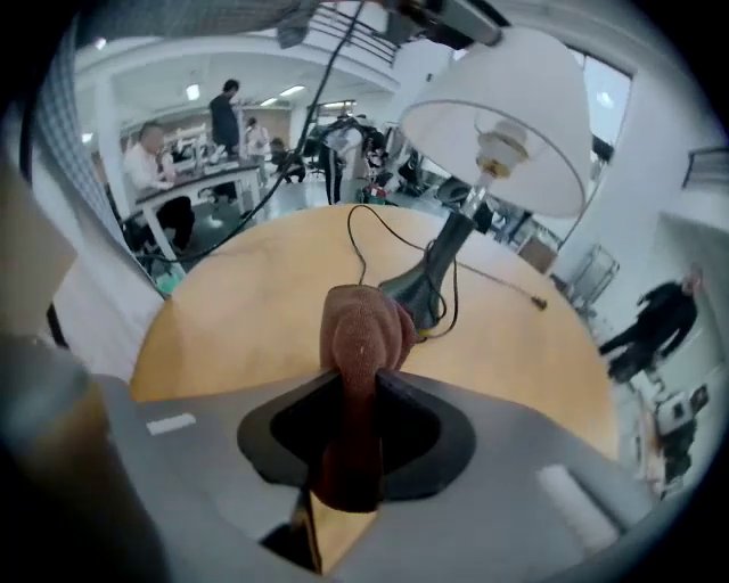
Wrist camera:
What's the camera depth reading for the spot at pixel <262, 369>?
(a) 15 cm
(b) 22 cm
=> (a) 15 cm
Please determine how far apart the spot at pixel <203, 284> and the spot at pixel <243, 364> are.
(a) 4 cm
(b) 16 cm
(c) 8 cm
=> (b) 16 cm
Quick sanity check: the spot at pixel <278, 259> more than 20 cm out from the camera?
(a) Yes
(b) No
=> (a) Yes
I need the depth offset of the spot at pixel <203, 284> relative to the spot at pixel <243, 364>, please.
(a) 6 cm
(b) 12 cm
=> (a) 6 cm
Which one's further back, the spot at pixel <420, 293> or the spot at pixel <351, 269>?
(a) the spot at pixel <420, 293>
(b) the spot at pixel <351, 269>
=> (b) the spot at pixel <351, 269>
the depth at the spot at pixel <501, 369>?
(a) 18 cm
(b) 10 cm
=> (a) 18 cm
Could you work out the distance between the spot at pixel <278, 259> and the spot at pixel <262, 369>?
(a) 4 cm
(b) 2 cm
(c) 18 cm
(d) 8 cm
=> (c) 18 cm
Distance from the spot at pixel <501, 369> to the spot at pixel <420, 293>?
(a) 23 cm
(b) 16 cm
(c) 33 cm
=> (b) 16 cm
